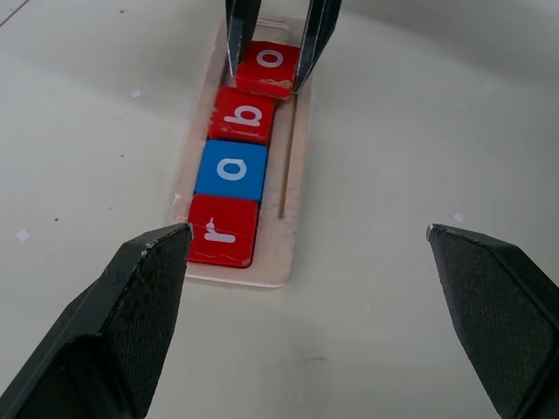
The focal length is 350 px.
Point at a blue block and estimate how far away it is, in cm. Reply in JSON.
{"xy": [231, 170], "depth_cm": 16.3}
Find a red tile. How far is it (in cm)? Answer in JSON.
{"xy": [243, 115], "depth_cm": 17.5}
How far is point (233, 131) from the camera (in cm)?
17.0
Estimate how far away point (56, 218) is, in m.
0.161
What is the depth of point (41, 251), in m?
0.154
